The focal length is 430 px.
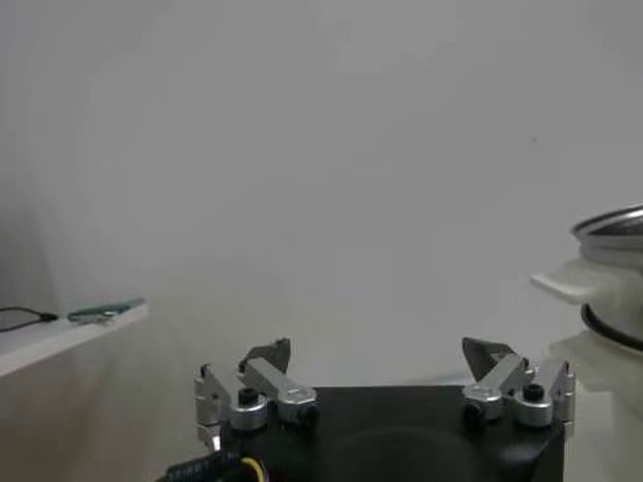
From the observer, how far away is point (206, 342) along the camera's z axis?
2.328ft

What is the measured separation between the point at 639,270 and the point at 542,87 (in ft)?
1.407

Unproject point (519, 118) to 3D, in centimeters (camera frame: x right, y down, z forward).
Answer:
(28.1, -17.4, 58.9)

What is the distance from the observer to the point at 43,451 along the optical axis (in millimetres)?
782

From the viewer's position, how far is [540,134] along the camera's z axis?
58.5 cm

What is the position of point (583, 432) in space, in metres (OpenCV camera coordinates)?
(0.272, 0.199, 0.422)

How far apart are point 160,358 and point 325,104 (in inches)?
19.18

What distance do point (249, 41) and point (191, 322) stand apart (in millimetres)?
448

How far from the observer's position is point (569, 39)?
0.569 meters

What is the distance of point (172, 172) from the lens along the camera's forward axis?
27.59 inches

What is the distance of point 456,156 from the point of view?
611 mm

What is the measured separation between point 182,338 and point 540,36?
2.315 ft

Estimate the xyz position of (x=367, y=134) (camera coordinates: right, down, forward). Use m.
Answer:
(0.069, -0.158, 0.635)

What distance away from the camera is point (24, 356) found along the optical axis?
0.417 m

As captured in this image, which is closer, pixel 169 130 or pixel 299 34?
pixel 299 34

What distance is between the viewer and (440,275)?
0.628 m

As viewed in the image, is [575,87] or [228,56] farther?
[228,56]

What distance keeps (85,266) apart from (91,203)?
0.344 ft

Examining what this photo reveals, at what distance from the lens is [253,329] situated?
0.692 metres

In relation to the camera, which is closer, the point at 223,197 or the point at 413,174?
the point at 413,174

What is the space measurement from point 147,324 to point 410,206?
0.468 metres
